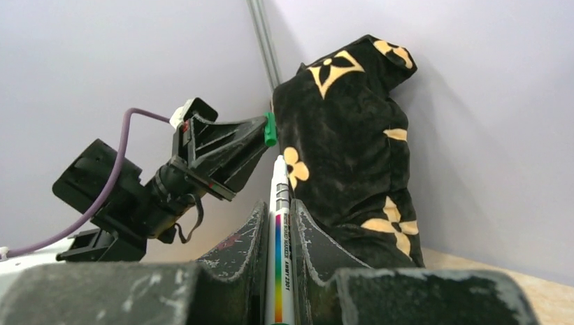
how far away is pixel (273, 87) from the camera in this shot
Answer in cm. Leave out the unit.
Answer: 94.0
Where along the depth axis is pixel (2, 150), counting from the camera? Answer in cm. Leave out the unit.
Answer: 54.7
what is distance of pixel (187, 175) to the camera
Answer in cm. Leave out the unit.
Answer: 29.9
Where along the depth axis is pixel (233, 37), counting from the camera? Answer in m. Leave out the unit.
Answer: 0.829
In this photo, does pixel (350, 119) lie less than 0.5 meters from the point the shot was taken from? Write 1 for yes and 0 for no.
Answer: 0
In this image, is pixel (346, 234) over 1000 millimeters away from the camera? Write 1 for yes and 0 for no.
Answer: 0
